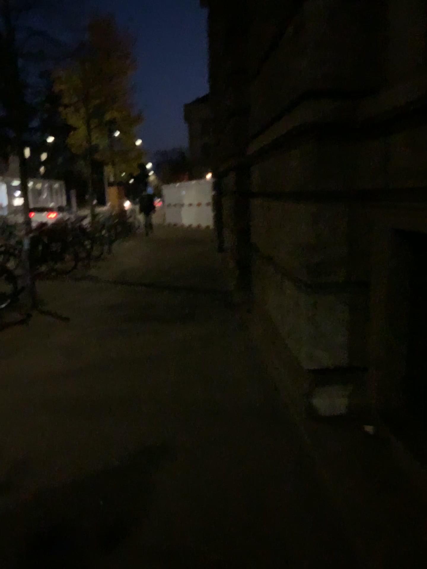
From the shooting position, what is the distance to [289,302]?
3.00m

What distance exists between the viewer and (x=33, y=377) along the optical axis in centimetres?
374

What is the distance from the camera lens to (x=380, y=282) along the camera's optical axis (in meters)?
2.55

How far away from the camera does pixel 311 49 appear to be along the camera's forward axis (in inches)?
97.3

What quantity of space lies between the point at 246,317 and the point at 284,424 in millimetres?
2219

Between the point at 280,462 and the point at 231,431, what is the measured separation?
42 cm

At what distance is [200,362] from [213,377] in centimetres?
36

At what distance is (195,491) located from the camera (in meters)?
2.20

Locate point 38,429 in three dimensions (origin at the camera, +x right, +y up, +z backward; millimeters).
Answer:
(-1062, -916, -2898)

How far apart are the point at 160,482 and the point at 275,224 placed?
1.75 metres

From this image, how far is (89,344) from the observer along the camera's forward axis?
14.8 ft

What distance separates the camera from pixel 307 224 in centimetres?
269

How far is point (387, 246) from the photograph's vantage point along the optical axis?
250cm

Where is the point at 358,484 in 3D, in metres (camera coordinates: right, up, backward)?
(0.65, -0.92, -2.13)

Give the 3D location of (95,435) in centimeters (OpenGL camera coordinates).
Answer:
(-68, -91, -276)

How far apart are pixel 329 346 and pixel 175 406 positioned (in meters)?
1.07

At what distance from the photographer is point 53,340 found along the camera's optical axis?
15.5ft
